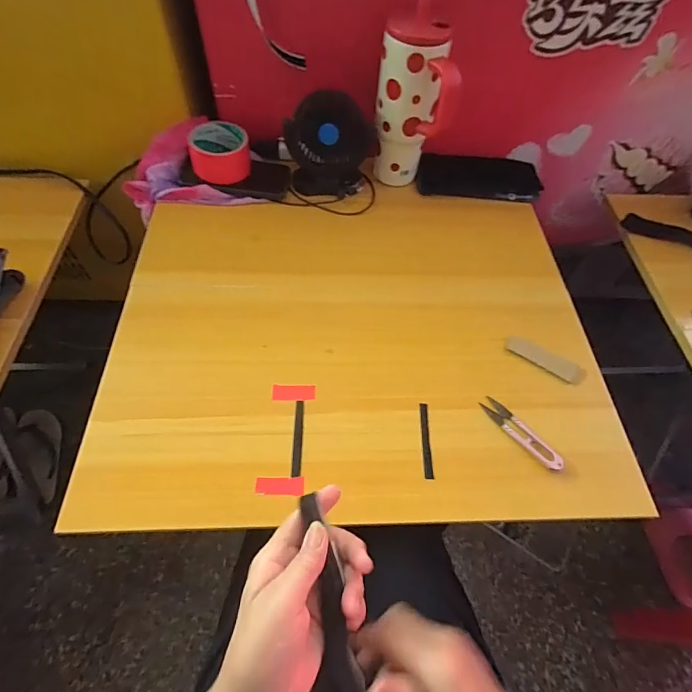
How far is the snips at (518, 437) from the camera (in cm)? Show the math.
Edges: (482, 402), (560, 472)
Physical span ~ 11.5 cm
Span in pixels = sqrt((560 - 482)**2 + (472 - 402)**2) = 105 px
Focal length ~ 410 px
Distance = focal length * physical span / span in pixels = 410 * 11.5 / 105 = 44.9 cm
